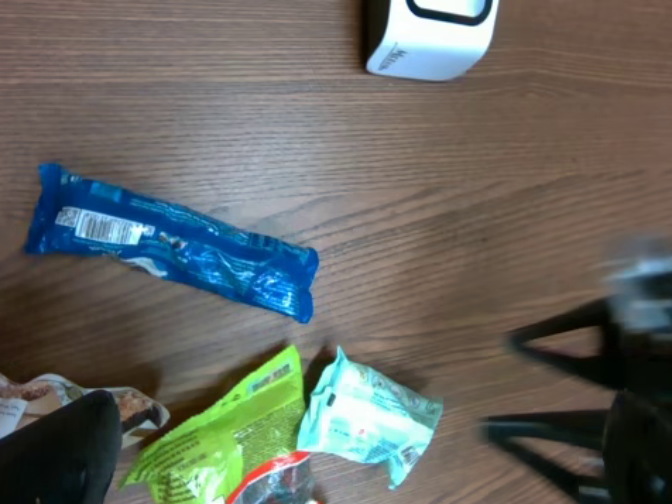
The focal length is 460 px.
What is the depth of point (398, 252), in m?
0.399
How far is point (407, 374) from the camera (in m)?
0.408
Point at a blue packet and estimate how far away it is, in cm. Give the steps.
Position in the image: (96, 219)
Edges: (37, 207), (313, 277)
Apparent span = sqrt((313 - 37)^2 + (277 - 207)^2) = 285 px
True span ≈ 18.7 cm
Depth = focal length * true span / apparent span = 460 * 18.7 / 285 = 30.2 cm
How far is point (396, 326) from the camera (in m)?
0.401
